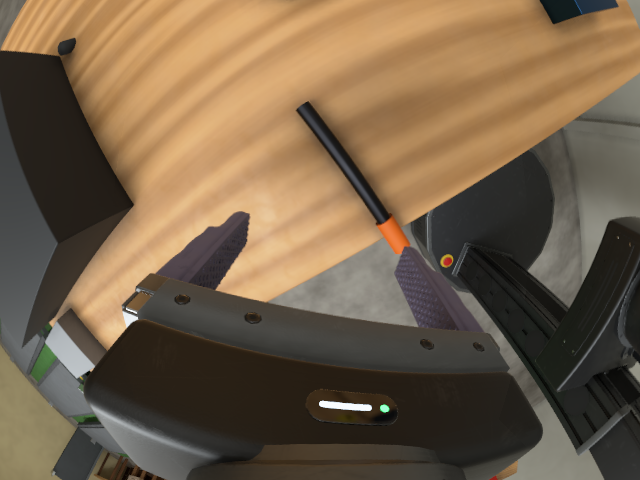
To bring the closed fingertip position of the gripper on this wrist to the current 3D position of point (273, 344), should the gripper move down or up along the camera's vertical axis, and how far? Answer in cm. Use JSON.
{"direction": "down", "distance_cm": 2.1}

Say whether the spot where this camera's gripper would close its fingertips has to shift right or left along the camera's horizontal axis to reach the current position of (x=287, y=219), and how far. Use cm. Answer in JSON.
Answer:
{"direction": "left", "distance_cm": 3.8}

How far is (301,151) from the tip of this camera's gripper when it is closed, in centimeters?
11.6

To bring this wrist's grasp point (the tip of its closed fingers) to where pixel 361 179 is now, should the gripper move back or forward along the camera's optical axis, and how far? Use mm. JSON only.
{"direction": "forward", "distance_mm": 62}

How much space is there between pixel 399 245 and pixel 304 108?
0.17 m

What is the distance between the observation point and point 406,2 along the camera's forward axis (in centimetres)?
18.7

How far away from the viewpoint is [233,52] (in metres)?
0.21

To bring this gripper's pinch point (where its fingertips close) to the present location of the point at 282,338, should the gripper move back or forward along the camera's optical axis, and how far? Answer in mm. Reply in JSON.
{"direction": "back", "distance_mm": 124}

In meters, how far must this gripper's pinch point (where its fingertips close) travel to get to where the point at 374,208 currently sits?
0.09

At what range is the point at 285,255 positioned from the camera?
295mm

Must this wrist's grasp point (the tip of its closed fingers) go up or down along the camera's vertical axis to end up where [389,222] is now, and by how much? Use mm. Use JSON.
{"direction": "up", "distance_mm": 21}

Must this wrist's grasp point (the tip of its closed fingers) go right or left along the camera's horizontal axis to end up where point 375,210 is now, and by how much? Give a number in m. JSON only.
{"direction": "right", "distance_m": 0.051}

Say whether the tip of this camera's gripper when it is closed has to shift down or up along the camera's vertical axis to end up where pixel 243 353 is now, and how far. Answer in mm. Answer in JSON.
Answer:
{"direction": "down", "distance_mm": 22}

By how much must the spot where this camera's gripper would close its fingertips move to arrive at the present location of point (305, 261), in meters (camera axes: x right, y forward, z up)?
(-0.020, 0.112, -0.021)

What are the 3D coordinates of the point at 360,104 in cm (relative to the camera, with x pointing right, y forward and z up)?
(4.0, 23.4, 13.2)

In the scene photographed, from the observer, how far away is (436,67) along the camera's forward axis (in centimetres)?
21.4

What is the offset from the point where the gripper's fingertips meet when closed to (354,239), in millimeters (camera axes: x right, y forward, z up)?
(34, 100, 4)

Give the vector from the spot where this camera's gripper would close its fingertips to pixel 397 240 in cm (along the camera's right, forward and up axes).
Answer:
(7.6, 8.0, 0.3)
